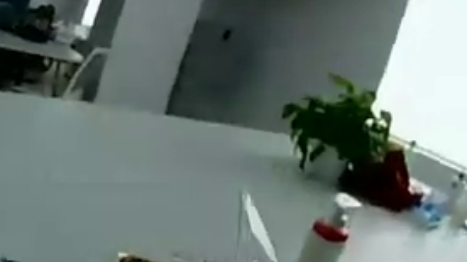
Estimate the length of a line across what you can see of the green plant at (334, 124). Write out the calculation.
Actual size ≈ 29.2 cm
Edges: (293, 139), (374, 110)
Size in pixels = √((374 - 293)² + (139 - 110)²) = 86 px
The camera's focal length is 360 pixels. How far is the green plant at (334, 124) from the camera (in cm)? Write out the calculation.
Distance = focal length · actual size / size in pixels = 360 · 29.2 / 86 = 122.2 cm
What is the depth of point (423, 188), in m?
1.957
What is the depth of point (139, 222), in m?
0.519
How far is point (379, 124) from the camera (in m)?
1.228
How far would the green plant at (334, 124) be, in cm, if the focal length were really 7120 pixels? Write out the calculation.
Distance = focal length · actual size / size in pixels = 7120 · 29.2 / 86 = 2417.5 cm
